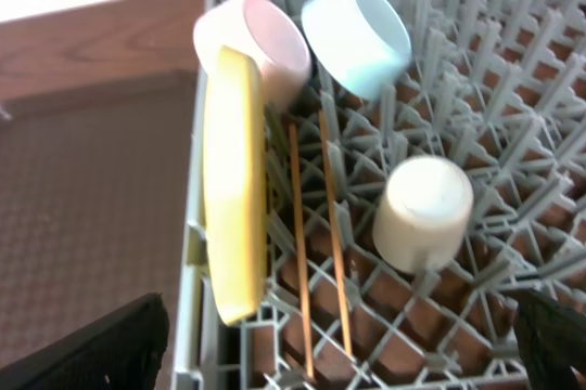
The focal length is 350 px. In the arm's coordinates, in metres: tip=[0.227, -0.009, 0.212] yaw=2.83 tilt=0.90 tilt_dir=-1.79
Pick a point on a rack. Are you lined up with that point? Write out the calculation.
Rack: pixel (555, 163)
Where the gripper would land if lowered vertically: (364, 354)
Offset right in the picture ≈ 0.186 m
Offset up in the picture ≈ 0.165 m
Picture right, in the arm's axes = (cos(yaw), sin(yaw)) = (cos(2.83), sin(2.83)) = (-0.952, 0.307)
Picture up, in the arm's axes = (-sin(yaw), cos(yaw)) = (-0.307, -0.952)
Move = offset right × picture right + offset up × picture up = 0.186 × (-0.952, 0.307) + 0.165 × (-0.307, -0.952) = (-0.228, -0.100) m
New position = tip + move = (0.227, -0.009) + (-0.228, -0.100) = (-0.001, -0.109) m
Length of the move = √((-0.228)² + (-0.100)²) = 0.249 m
Lined up (within 0.02 m)? 0.249 ≥ 0.02, so no
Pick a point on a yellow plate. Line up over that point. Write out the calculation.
Yellow plate: pixel (231, 185)
Where the gripper would land if lowered vertically: (364, 354)
Offset right in the picture ≈ -0.054 m
Offset up in the picture ≈ 0.067 m
Picture right, in the arm's axes = (cos(yaw), sin(yaw)) = (cos(2.83), sin(2.83)) = (-0.952, 0.307)
Picture up, in the arm's axes = (-sin(yaw), cos(yaw)) = (-0.307, -0.952)
Move = offset right × picture right + offset up × picture up = -0.054 × (-0.952, 0.307) + 0.067 × (-0.307, -0.952) = (0.031, -0.080) m
New position = tip + move = (0.227, -0.009) + (0.031, -0.080) = (0.258, -0.089) m
Length of the move = √(0.031² + (-0.080)²) = 0.086 m
Lined up to begin with (within 0.02 m)? 0.086 ≥ 0.02, so no
